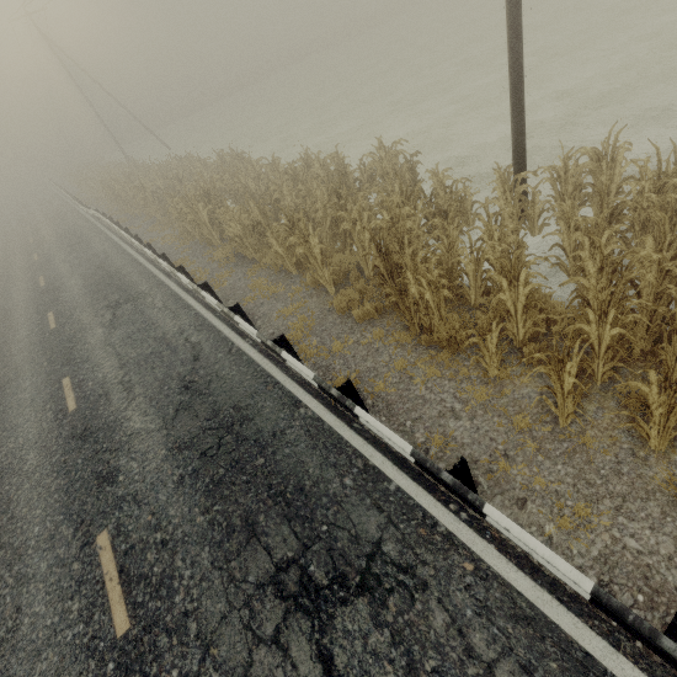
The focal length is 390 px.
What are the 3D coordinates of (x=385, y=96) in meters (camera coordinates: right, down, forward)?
(3.08, -15.47, 24.62)

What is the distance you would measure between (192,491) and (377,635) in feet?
11.6

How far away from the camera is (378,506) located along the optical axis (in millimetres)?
5024

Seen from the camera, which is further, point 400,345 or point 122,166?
point 122,166

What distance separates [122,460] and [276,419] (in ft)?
10.0

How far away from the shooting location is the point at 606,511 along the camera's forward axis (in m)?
4.16

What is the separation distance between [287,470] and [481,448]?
2.81 meters

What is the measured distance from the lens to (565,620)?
358cm

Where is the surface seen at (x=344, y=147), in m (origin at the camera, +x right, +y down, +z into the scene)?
(0.32, -9.64, 19.55)

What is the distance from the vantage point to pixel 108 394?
9311 millimetres

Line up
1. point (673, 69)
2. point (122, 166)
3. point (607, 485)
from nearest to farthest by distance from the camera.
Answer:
1. point (607, 485)
2. point (673, 69)
3. point (122, 166)

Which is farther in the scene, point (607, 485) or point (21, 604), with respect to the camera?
point (21, 604)

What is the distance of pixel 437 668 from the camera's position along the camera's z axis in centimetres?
368

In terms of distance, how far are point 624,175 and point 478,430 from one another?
7.86 m

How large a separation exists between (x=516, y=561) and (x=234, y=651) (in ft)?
10.5

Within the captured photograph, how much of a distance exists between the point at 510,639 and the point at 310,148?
22761 mm

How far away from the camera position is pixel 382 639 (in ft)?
13.1

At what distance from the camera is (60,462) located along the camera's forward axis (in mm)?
8150

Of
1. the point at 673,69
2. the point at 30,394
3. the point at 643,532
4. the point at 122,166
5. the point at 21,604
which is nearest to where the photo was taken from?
the point at 643,532

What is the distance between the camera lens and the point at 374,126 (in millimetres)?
20382

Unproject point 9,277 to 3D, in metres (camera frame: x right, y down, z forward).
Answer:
(-17.25, -3.25, 21.71)

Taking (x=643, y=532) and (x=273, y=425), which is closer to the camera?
(x=643, y=532)

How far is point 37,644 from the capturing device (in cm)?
549
